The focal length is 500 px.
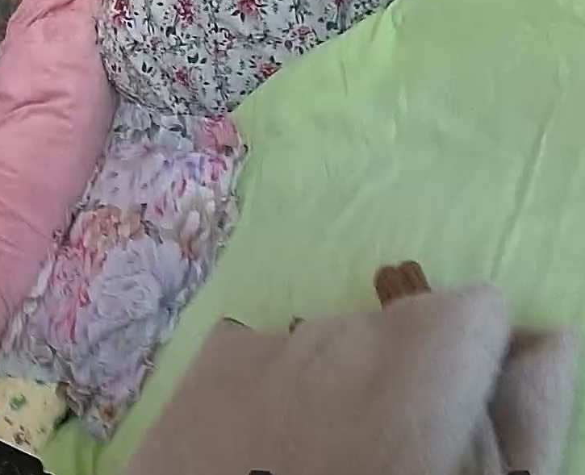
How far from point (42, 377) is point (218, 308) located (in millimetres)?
310

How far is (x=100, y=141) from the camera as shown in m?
0.726

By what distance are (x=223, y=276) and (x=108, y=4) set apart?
444mm

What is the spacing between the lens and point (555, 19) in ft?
1.008

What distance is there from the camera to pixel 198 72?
2.121 ft

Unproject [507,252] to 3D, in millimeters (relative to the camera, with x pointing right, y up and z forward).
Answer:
(107, -5, 231)

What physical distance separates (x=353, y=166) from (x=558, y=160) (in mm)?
226

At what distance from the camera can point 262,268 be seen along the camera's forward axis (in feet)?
1.591

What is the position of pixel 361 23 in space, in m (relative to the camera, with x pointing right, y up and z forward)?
(0.061, 0.229, 0.487)

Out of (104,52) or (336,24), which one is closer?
(336,24)

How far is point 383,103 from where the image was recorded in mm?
452

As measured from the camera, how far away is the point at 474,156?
0.313 metres

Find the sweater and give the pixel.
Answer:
[359,466]

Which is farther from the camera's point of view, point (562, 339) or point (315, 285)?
point (315, 285)

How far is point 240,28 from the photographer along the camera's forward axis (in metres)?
0.569

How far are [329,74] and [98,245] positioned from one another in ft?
1.211

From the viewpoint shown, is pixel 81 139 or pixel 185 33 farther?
pixel 81 139

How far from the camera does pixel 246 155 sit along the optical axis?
25.04 inches
